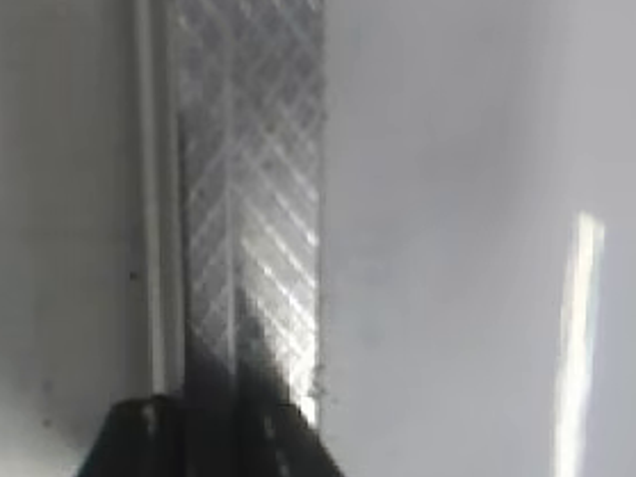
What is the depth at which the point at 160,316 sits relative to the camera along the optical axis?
0.448 feet

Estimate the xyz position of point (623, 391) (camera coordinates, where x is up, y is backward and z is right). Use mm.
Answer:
(-21, -165, 42)

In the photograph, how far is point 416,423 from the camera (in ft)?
0.50

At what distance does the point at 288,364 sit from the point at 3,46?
1.84 inches

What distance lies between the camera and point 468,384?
15.5 cm

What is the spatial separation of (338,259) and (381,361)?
1.6 cm

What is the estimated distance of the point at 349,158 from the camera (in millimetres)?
136

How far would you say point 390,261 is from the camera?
144mm

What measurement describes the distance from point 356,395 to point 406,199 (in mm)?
27

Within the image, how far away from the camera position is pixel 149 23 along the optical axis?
0.406ft

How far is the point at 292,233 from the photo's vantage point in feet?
0.38

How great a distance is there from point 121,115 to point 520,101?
50 millimetres

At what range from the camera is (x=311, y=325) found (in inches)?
4.67

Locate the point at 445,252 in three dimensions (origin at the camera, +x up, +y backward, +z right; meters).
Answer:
(-0.002, -0.146, 0.016)

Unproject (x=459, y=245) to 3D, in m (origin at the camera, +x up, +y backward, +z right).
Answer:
(-0.001, -0.147, 0.018)

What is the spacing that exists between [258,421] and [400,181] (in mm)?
42

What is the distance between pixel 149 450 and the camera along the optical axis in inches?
4.06
